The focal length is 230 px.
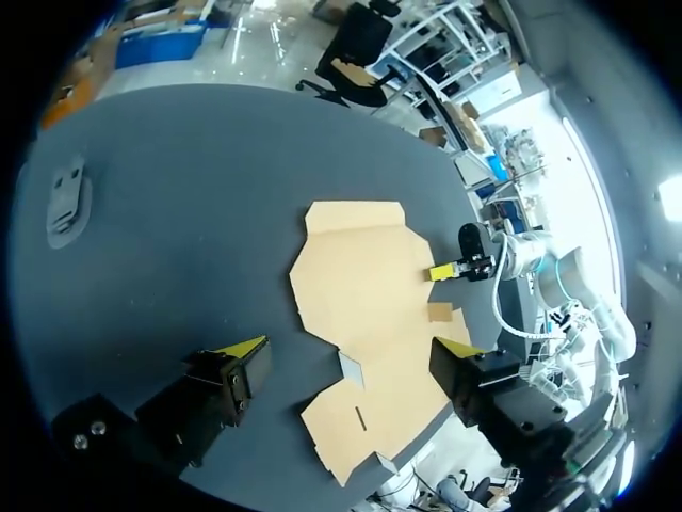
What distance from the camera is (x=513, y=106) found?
8.252ft

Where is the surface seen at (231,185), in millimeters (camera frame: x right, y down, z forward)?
(-141, -93, 226)

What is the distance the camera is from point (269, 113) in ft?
0.920

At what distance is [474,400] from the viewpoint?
0.063 metres

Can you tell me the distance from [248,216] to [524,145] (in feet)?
16.604

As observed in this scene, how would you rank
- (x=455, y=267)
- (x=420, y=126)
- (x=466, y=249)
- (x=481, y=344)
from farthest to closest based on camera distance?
(x=420, y=126)
(x=481, y=344)
(x=466, y=249)
(x=455, y=267)

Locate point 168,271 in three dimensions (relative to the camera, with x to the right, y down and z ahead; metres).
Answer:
(-0.177, 0.008, 0.165)

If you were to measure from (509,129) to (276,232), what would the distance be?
513.2cm

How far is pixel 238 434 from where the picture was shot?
15.8 centimetres

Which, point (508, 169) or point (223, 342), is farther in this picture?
point (508, 169)

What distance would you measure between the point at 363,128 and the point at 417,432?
606 mm

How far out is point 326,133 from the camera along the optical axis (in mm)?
346

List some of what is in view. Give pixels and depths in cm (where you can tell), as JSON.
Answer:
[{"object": "box", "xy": [368, 300], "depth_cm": 30.7}, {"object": "small grey metal stand", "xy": [67, 196]}]

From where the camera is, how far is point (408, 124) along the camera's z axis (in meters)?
2.412

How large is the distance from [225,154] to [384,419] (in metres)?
0.423

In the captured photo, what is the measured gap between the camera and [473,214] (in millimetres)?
699

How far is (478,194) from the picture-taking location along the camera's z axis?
11.128ft

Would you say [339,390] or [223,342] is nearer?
[223,342]
